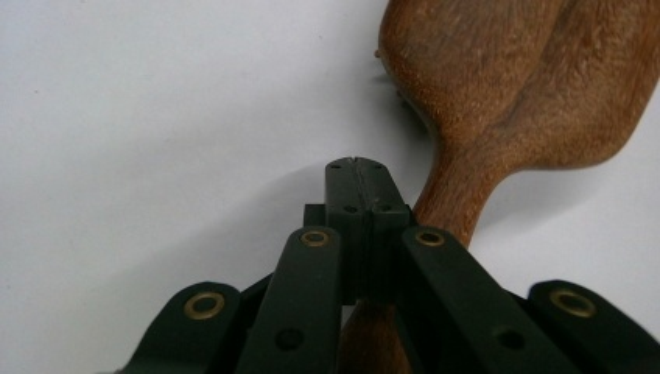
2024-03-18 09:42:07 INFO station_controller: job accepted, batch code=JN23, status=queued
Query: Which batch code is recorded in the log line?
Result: The batch code recorded is JN23.
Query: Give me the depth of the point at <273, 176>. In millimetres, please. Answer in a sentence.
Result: The point at <273, 176> lies at roughly 116 mm from the camera.
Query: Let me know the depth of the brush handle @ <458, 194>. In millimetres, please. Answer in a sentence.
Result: Measured from the camera, the brush handle @ <458, 194> is 88 mm away.
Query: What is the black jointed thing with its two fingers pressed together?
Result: A robot gripper
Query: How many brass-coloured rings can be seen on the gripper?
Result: Four
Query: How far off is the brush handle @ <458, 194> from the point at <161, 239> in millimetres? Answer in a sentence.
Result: The brush handle @ <458, 194> lies at a distance from the point at <161, 239> of about 91 mm.
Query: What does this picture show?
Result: A black robotic gripper is positioned over the narrow handle of a brown wooden object, probably a hairbrush, lying on a plain white surface.
